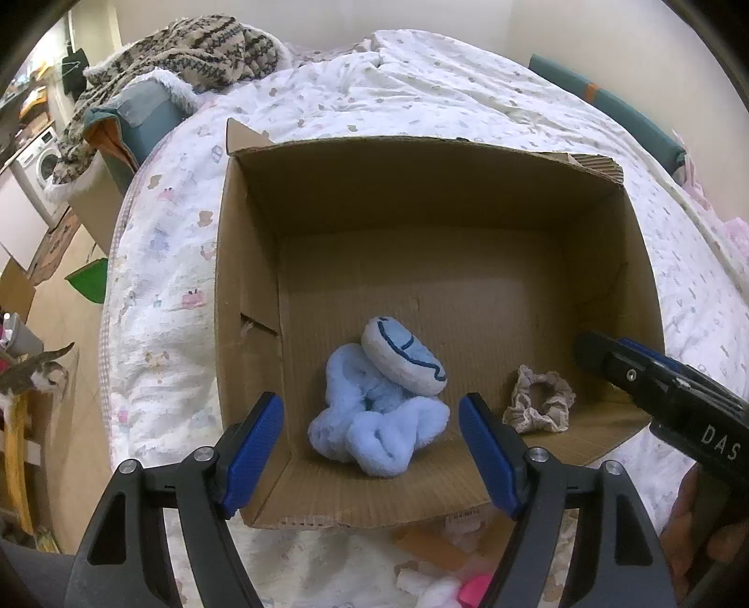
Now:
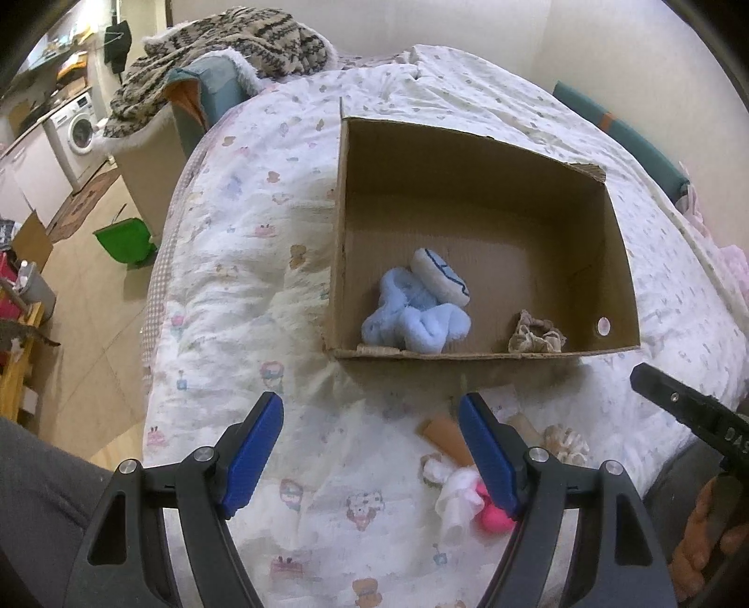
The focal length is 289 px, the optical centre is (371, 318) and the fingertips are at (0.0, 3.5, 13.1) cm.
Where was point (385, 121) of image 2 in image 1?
[294, 145]
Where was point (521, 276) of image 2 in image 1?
[517, 316]
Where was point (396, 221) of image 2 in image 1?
[343, 271]
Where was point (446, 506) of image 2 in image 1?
out of view
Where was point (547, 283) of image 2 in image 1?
[550, 319]
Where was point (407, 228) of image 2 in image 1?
[358, 280]
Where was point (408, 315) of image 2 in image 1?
[359, 430]
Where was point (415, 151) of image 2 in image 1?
[346, 174]
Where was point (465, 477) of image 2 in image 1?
[443, 593]
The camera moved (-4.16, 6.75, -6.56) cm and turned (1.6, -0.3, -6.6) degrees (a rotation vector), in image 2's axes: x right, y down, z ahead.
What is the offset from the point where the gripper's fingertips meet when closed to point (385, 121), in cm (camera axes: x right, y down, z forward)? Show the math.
In image 1: (294, 145)
Lens distortion: too large to triangulate
Depth by eye ≈ 18.8 cm
Right of the camera ≈ 1.1 cm
Down from the camera ≈ -15.4 cm
From the fingertips = (right, down, depth) − fingertips = (1.1, -15.4, 18.8) − (0.0, 3.5, 13.1) = (1.1, -18.9, 5.7) cm
Between the fingers? no
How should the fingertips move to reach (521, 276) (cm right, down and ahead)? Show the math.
In image 1: (517, 316)
Lens distortion: too large to triangulate
Depth by eye ≈ 28.6 cm
Right of the camera ≈ 16.6 cm
Down from the camera ≈ -4.7 cm
From the fingertips = (right, down, depth) − fingertips = (16.6, -4.7, 28.6) − (0.0, 3.5, 13.1) = (16.6, -8.2, 15.5) cm
Between the fingers? no
